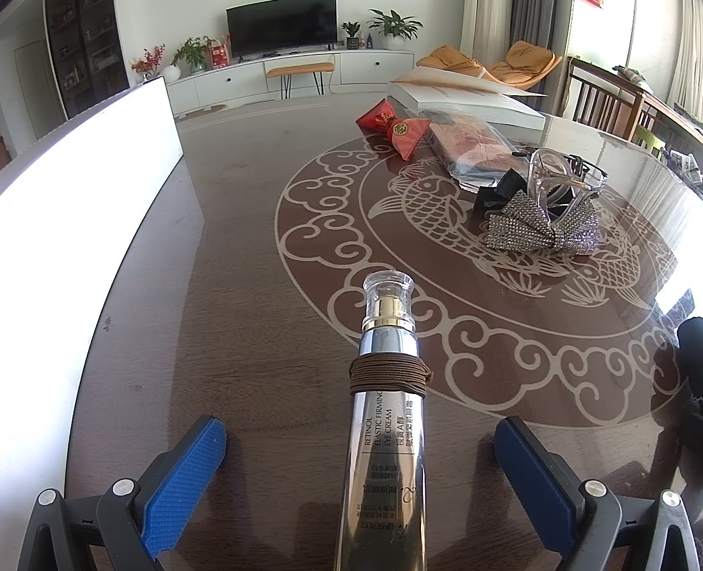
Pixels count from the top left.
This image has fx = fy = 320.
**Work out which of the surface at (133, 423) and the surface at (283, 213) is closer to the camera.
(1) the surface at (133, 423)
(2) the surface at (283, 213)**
1

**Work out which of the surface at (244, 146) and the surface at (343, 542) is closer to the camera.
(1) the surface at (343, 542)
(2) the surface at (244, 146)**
1

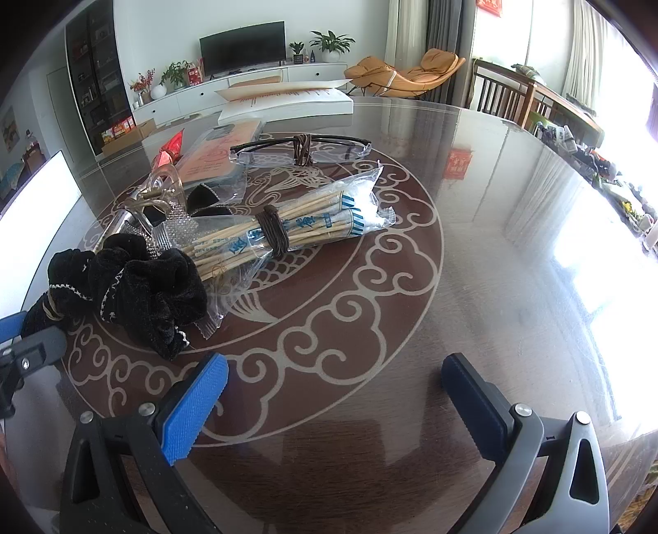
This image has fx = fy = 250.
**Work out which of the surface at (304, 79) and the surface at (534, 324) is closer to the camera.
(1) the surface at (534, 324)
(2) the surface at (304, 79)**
1

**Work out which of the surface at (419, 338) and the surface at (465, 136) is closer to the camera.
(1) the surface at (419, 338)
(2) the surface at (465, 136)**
1

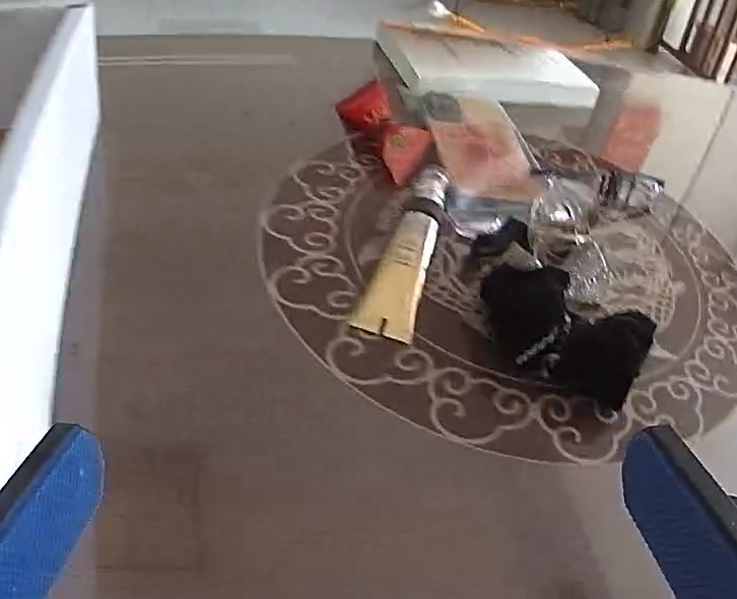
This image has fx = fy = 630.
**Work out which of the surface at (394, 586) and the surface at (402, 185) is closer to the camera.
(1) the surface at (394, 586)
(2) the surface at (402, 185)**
1

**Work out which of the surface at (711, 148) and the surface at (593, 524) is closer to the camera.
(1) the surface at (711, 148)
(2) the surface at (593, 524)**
2

